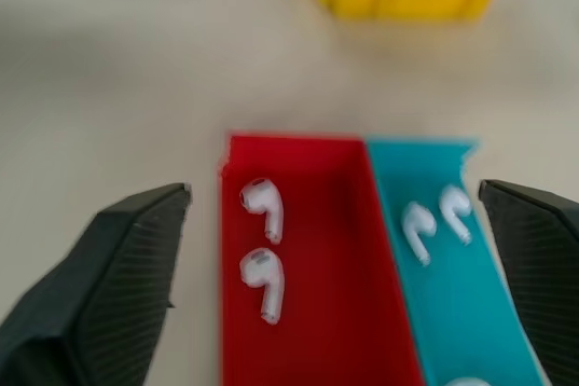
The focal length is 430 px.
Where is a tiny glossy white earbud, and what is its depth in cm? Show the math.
Pixel: (418, 220)
Endpoints: (419, 204), (419, 259)
Span in the image = 259 - 204 = 55 px
Real span: about 3.3 cm
Distance = focal length * real span / span in the image = 430 * 3.3 / 55 = 25.8 cm
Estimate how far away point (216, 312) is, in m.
0.21
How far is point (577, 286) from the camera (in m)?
0.07
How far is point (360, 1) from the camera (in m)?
0.36
